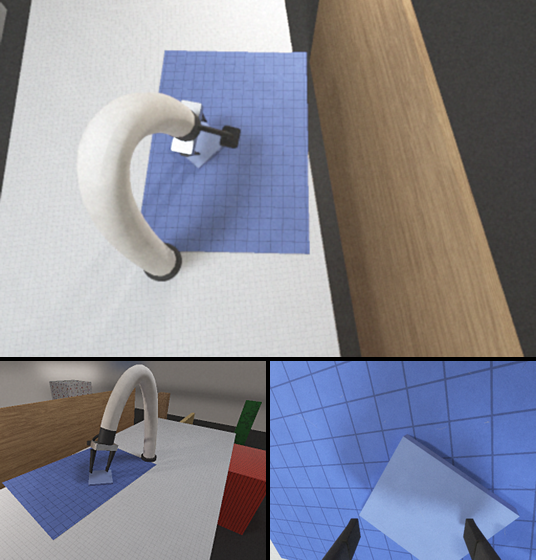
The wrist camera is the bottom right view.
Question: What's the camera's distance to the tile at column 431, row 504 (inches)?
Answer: 5 in.

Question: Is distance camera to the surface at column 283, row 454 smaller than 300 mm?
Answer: Yes.

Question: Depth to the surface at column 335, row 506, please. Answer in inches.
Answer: 8 in.

